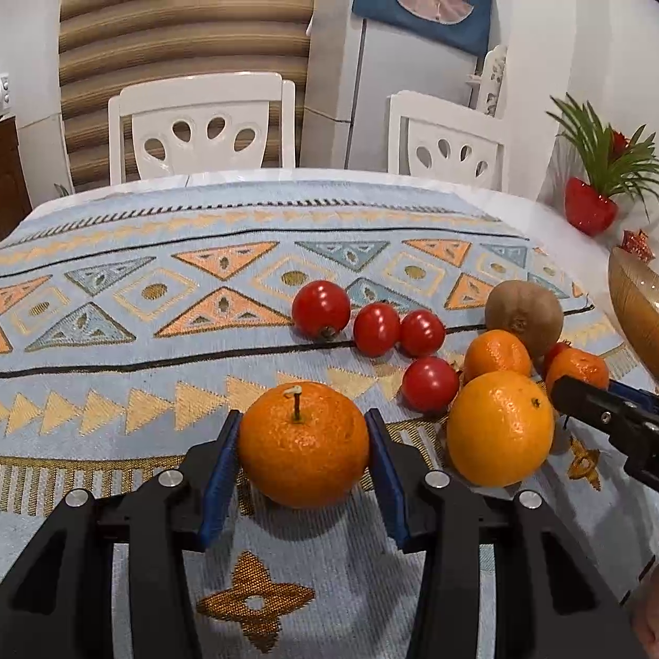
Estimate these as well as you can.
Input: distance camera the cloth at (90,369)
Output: Depth: 15.9 cm.
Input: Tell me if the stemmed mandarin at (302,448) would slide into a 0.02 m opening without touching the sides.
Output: nope
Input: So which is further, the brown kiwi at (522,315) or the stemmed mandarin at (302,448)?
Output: Farther: the brown kiwi
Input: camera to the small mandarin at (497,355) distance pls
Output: Looks like 15.5 cm.
